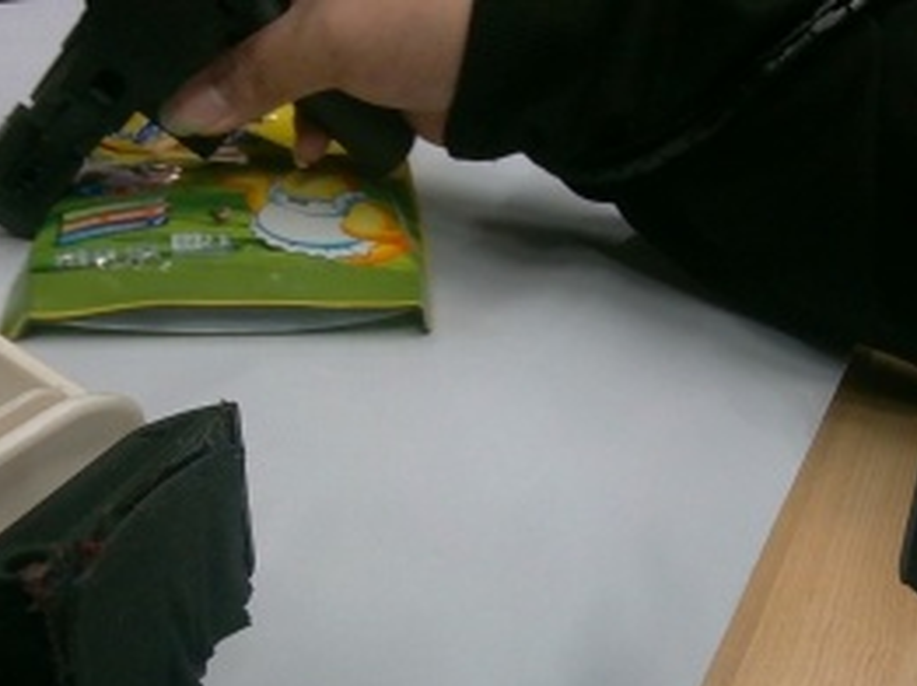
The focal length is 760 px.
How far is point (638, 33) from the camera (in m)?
0.24
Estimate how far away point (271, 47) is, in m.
0.24
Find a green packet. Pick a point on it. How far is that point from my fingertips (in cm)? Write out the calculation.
Where the fingertips would meet: pixel (576, 464), depth ≈ 11.2 cm
Green packet: pixel (232, 243), depth ≈ 25.4 cm
Ahead = object depth - fingertip depth = 25.4 - 11.2 = 14.2 cm
Right of the fingertips ≈ -10.2 cm
Down from the fingertips ≈ -6.6 cm
Straight-line distance = √(ahead² + right² + down²) = √(14.2² + (-10.2)² + (-6.6)²) = 18.7 cm
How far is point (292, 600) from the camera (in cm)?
18.2
